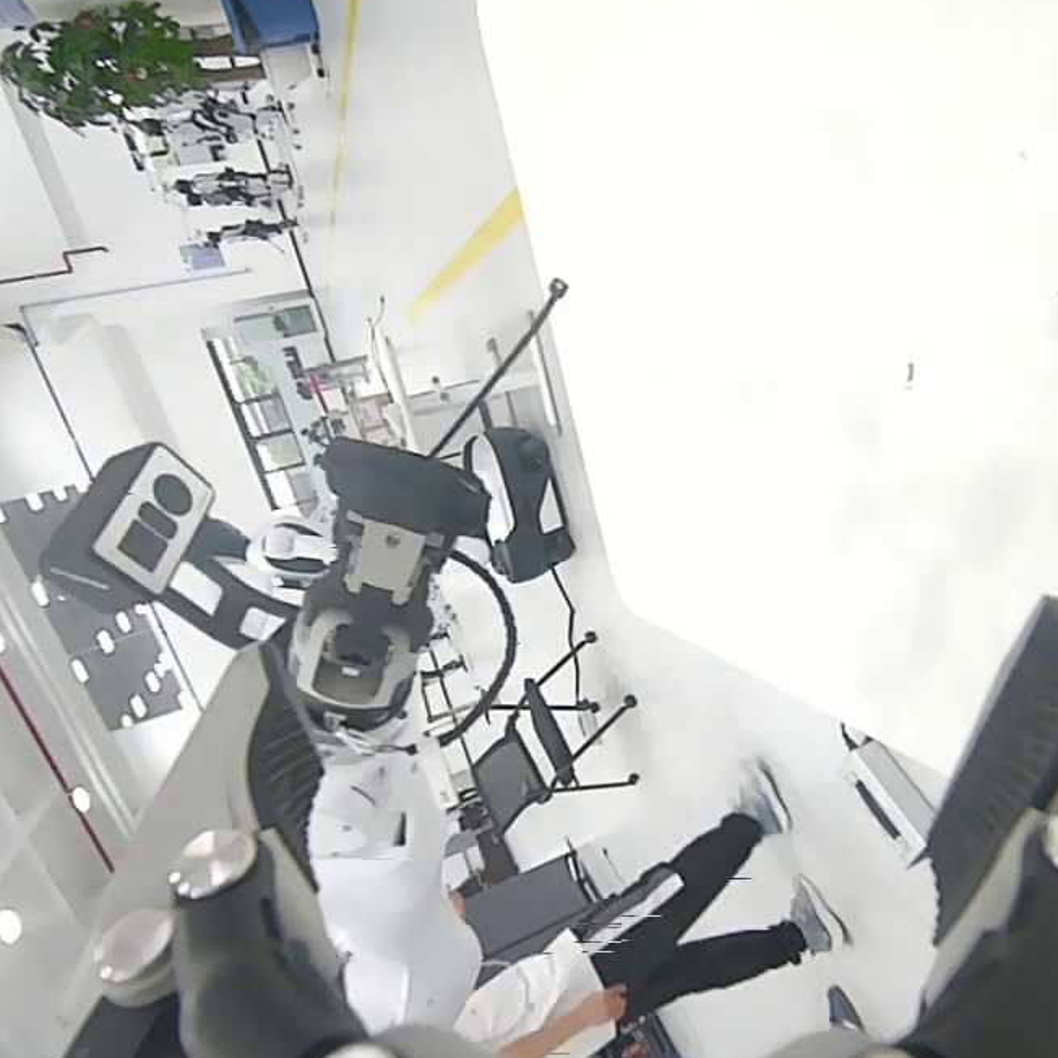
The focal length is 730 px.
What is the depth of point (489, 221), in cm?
293.4
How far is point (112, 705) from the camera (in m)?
6.29
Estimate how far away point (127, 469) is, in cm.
29.3
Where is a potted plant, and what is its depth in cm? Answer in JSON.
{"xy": [96, 65], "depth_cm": 418.7}
